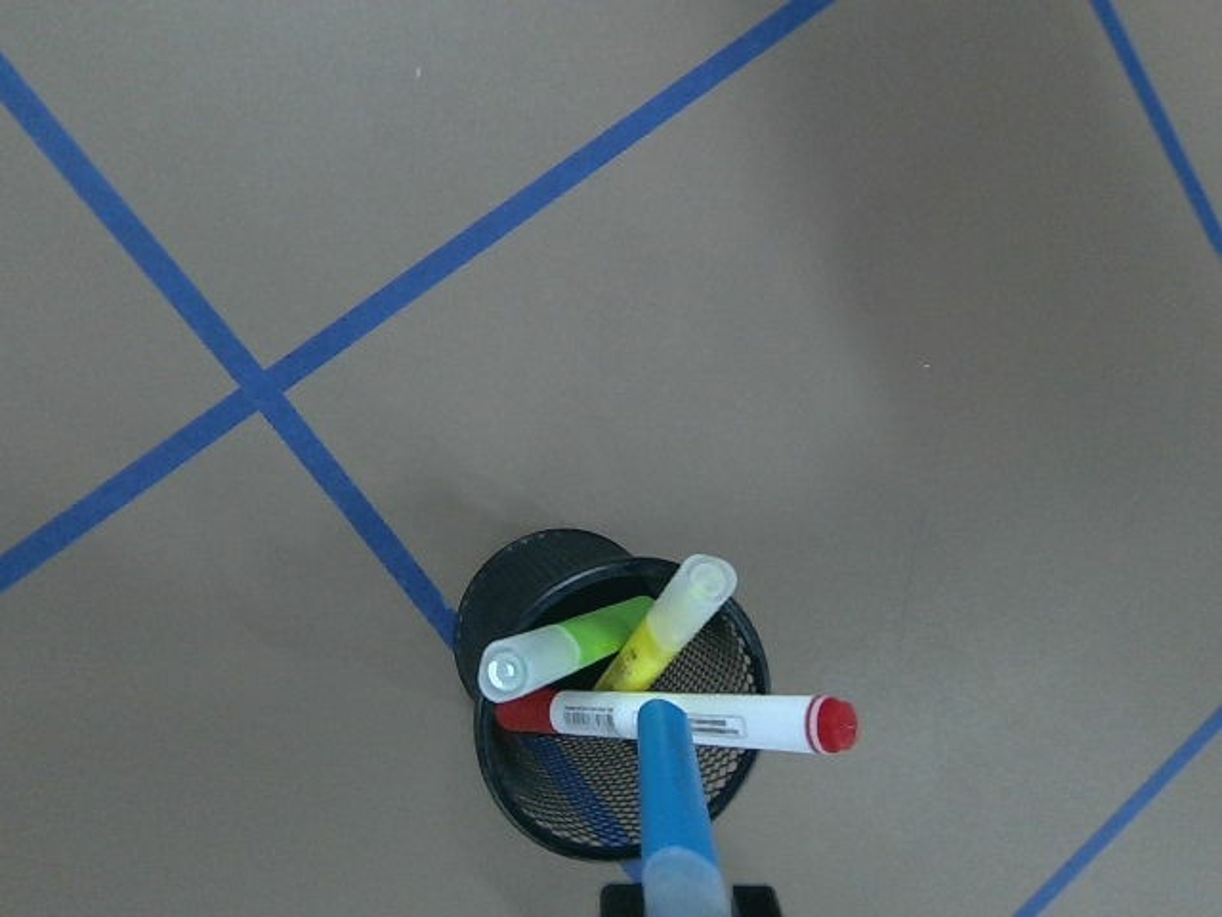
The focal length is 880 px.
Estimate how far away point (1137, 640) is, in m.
0.423
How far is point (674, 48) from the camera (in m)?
0.347
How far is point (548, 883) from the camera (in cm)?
35.3
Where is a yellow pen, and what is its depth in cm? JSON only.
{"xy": [701, 583], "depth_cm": 23.9}
